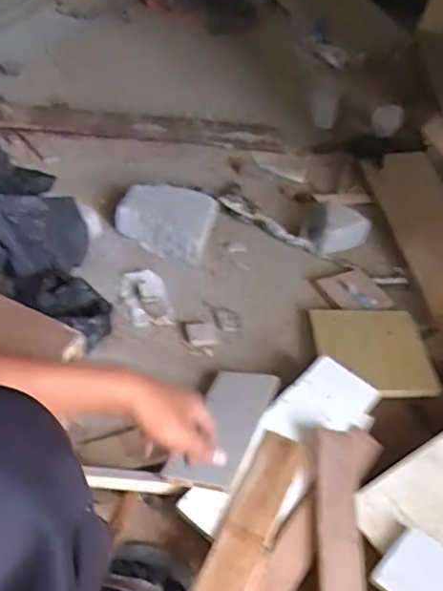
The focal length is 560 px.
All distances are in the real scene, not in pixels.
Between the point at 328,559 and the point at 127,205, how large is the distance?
81.0 centimetres

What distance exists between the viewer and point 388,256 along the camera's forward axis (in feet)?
4.39

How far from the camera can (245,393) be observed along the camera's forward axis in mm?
921

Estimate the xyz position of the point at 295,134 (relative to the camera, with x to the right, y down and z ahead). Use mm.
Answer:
(209, -460, 1714)

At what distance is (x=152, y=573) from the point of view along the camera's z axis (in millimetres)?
706

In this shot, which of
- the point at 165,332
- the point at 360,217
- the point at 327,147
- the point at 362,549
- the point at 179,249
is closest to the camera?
the point at 362,549

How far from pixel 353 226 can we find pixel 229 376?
0.59m

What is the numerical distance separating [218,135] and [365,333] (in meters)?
0.78

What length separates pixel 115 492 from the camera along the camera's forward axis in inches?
30.36

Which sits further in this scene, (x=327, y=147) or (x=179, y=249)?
(x=327, y=147)

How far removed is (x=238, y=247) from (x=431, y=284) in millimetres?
443

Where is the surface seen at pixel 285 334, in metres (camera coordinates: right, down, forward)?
(0.128, 0.085, 1.151)

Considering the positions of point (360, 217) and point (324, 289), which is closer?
point (324, 289)

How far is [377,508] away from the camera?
0.80m

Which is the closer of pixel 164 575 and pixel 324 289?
pixel 164 575

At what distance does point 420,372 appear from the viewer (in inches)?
42.98

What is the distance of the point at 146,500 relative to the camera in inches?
30.89

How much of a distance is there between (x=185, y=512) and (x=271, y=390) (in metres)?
0.27

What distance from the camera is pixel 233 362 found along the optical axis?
3.417 feet

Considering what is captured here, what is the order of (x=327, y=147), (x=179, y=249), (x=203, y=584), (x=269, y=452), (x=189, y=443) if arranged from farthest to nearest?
1. (x=327, y=147)
2. (x=179, y=249)
3. (x=269, y=452)
4. (x=203, y=584)
5. (x=189, y=443)

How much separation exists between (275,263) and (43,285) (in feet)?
1.73

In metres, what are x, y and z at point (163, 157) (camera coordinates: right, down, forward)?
(-0.153, -0.347, 1.479)

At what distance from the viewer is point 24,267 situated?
40.81 inches
